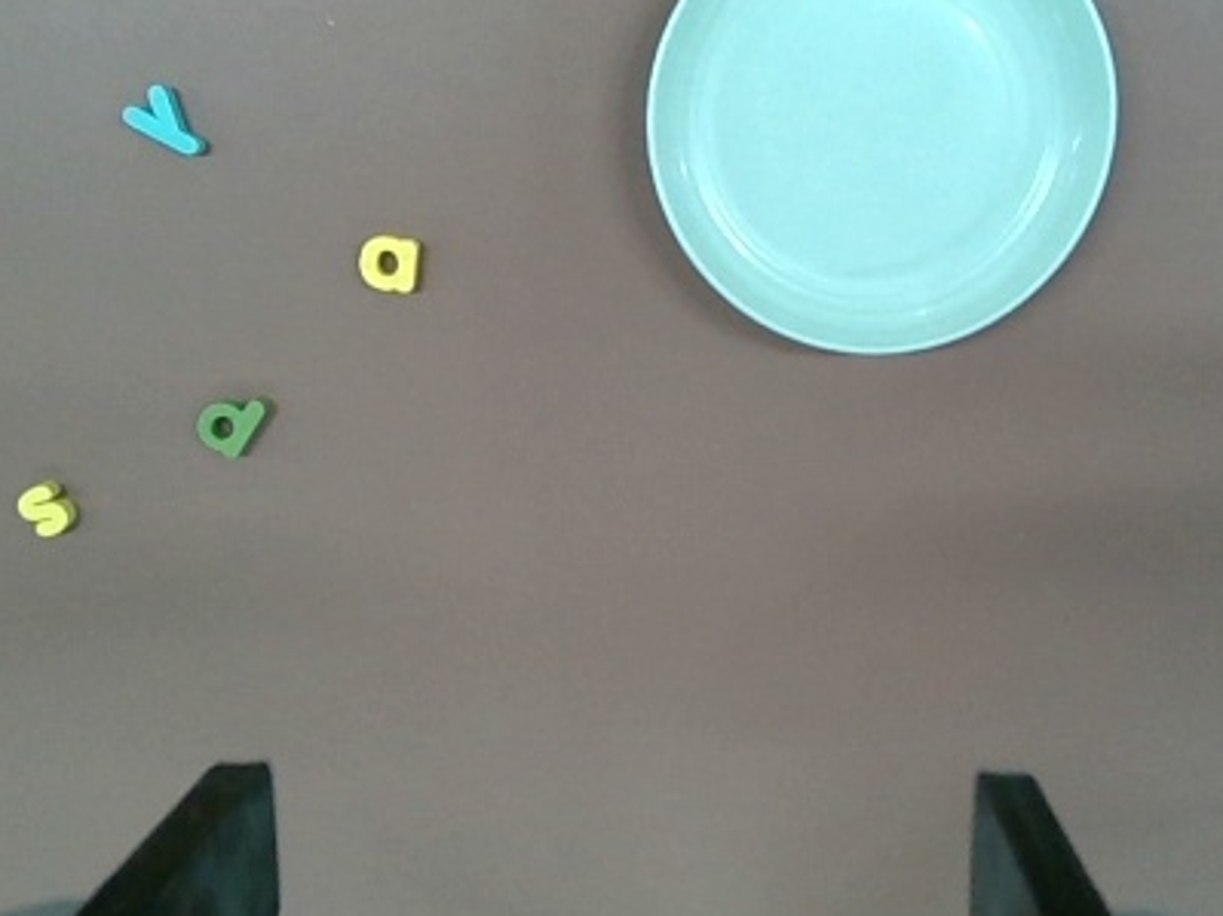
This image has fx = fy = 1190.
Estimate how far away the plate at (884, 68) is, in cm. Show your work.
True size ≈ 19.7 cm
Edges: (648, 114), (1114, 114)
Size in pixels = 1114 - 648 = 466 px
Distance from the camera = focal length × true size / size in pixels = 1190 × 19.7 / 466 = 50.3 cm
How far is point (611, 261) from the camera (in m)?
0.540
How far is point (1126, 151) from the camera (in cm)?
52.7
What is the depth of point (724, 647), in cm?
58.5
